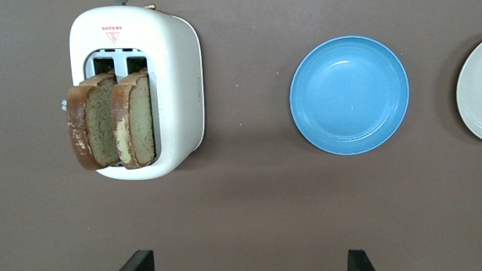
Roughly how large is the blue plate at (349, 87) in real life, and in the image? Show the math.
Real size ≈ 19.7 cm
Edge pixels: (349, 36), (349, 154)
Apparent size = 154 - 36 = 118 px
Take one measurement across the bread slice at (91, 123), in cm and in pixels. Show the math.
Real size ≈ 10.3 cm
Edge pixels: (90, 78), (94, 169)
Apparent size = sqrt((94 - 90)^2 + (169 - 78)^2) = 91 px
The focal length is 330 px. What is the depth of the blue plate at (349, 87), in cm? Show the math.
Depth = focal length * real size / apparent size = 330 * 19.7 / 118 = 55.1 cm
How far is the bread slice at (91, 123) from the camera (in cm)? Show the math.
Depth = focal length * real size / apparent size = 330 * 10.3 / 91 = 37.4 cm
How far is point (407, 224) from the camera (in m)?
0.617
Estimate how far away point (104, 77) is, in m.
0.386
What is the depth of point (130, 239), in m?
0.628
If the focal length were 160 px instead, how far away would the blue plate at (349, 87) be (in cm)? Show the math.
Depth = focal length * real size / apparent size = 160 * 19.7 / 118 = 26.7 cm
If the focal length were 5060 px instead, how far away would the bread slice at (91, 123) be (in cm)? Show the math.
Depth = focal length * real size / apparent size = 5060 * 10.3 / 91 = 572.7 cm
